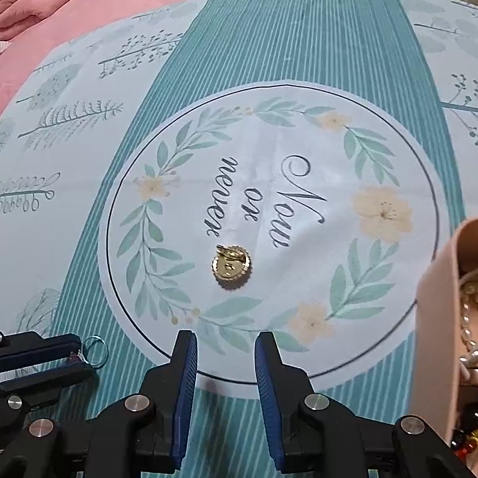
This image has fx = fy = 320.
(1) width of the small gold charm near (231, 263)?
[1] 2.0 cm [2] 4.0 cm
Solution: [1] 2.0 cm
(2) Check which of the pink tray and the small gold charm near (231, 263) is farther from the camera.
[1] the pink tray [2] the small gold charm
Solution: [2] the small gold charm
